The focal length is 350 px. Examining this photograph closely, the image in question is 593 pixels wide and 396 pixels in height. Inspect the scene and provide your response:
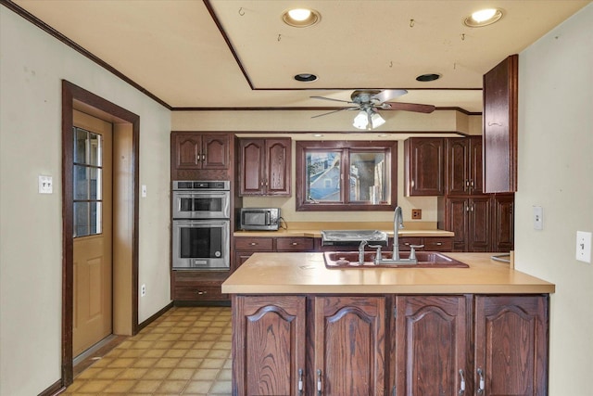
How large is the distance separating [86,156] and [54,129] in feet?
2.25

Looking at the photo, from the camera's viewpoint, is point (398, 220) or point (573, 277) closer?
point (573, 277)

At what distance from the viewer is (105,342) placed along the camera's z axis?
307 cm

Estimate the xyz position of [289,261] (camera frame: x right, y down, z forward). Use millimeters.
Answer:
(-47, 429, 2391)

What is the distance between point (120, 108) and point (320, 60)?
1802mm

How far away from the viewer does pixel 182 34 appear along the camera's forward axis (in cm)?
223

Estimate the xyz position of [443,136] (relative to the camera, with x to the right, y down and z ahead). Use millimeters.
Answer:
(1783, -742, 4262)

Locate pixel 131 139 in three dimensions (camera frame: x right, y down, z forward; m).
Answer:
(-1.52, -0.54, 3.22)

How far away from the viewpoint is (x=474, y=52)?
2160 mm

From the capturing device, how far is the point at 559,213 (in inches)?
68.2

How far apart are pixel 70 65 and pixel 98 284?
1798 mm

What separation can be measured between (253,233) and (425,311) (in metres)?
2.64

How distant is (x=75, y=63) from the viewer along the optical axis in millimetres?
2451

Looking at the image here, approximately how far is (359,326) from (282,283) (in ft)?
1.47

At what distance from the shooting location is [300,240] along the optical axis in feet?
13.6

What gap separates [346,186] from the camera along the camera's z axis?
4.66 metres

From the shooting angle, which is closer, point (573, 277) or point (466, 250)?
point (573, 277)

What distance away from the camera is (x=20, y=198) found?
1.99 metres

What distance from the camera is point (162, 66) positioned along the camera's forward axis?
279 cm

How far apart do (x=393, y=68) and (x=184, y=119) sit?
2.60m

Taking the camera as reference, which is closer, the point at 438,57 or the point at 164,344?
the point at 438,57

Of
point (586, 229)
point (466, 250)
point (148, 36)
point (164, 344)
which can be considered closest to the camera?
point (586, 229)

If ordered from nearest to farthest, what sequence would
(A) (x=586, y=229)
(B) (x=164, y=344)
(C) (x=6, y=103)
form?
(A) (x=586, y=229), (C) (x=6, y=103), (B) (x=164, y=344)
